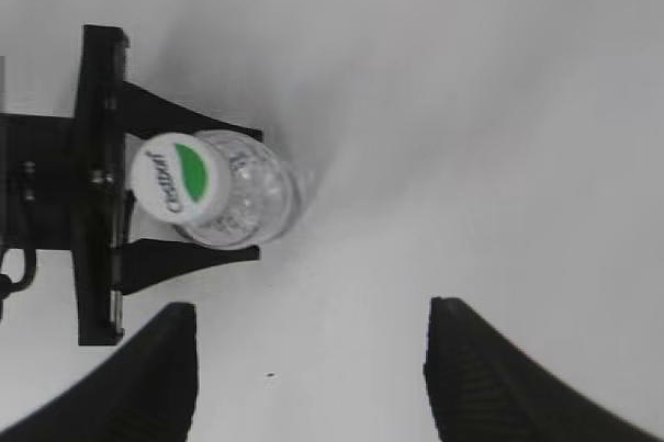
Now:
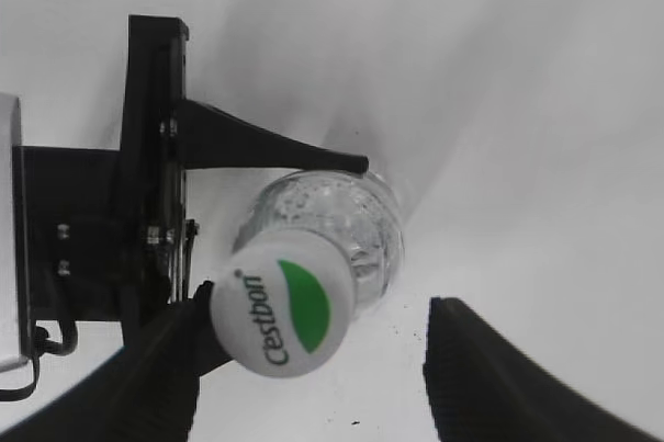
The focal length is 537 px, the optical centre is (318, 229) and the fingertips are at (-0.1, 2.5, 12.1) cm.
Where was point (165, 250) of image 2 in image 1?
[106, 195]
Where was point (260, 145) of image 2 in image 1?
[177, 116]
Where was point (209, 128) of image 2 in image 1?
[142, 105]
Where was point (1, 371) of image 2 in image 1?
out of view
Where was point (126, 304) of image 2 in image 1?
[76, 230]
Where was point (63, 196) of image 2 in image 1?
[29, 144]
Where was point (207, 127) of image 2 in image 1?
[141, 104]
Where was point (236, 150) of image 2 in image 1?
[163, 122]
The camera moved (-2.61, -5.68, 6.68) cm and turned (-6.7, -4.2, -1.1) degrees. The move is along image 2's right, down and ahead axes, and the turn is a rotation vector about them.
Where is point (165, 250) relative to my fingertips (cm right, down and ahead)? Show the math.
Match in image 1: (106, 195)
Lens distortion: small
Corrected for the turn = (106, 195) rotated by (6.7, 4.2, 1.1) degrees = (149, 129)
Disparity in y = 129 - 250 = -121 px
Pixels from centre = 129 - 229 = -100 px
Depth = (focal length * move down - pixels from centre * move ahead) / disparity = (537 * (-5.68) - (-100) * 6.68) / (-121) = (-3050.16 - (-668)) / (-121) = -2382.16 / (-121) = 19.7 cm
Right of the camera = (x - centre x) * depth / focal length = (165 - 318) * 19.7 / 537 = -5.6 cm
Down from the camera = (y - centre y) * depth / focal length = (250 - 229) * 19.7 / 537 = 0.8 cm
From the fingertips = (right, down, depth) - fingertips = (-5.6, 0.8, 19.7) - (-0.1, 2.5, 12.1) = (-5.5, -1.7, 7.6) cm
Between the fingers? no
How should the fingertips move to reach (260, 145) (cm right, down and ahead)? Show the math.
Match in image 1: (177, 116)
Lens distortion: small
Corrected for the turn = (177, 116) rotated by (6.7, 4.2, 1.1) degrees = (217, 49)
Disparity in y = 49 - 145 = -96 px
Pixels from centre = 49 - 229 = -180 px
Depth = (focal length * move down - pixels from centre * move ahead) / disparity = (537 * (-5.68) - (-180) * 6.68) / (-96) = (-3050.16 - (-1202.4)) / (-96) = -1847.76 / (-96) = 19.2 cm
Right of the camera = (x - centre x) * depth / focal length = (260 - 318) * 19.2 / 537 = -2.1 cm
Down from the camera = (y - centre y) * depth / focal length = (145 - 229) * 19.2 / 537 = -3.0 cm
From the fingertips = (right, down, depth) - fingertips = (-2.1, -3.0, 19.2) - (-0.1, 2.5, 12.1) = (-2.0, -5.5, 7.1) cm
Between the fingers? no
